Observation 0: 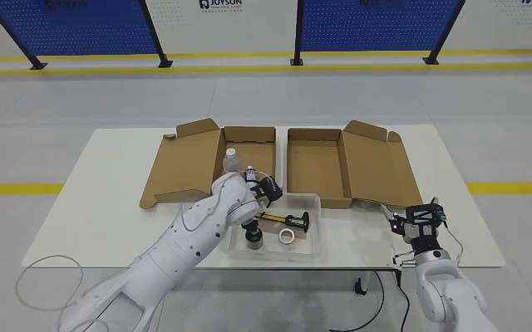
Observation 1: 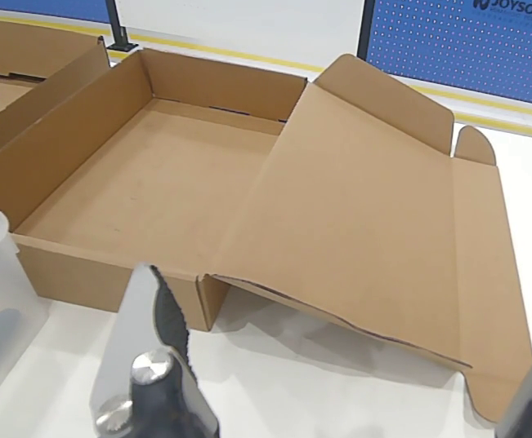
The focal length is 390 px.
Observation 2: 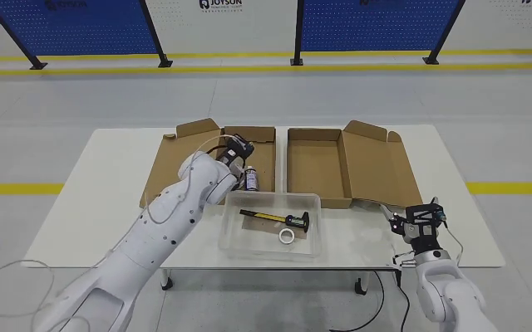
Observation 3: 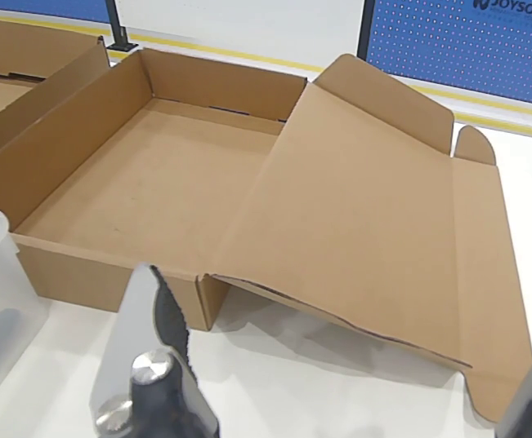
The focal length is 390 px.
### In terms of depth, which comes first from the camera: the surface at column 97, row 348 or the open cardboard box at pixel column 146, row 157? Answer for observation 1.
surface at column 97, row 348

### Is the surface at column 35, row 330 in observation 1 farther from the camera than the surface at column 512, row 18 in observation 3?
No

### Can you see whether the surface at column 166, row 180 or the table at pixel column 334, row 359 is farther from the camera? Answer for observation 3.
surface at column 166, row 180

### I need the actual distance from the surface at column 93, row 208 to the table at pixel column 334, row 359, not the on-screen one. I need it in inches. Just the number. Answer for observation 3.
10.8

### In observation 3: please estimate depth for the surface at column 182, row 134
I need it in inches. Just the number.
20.2

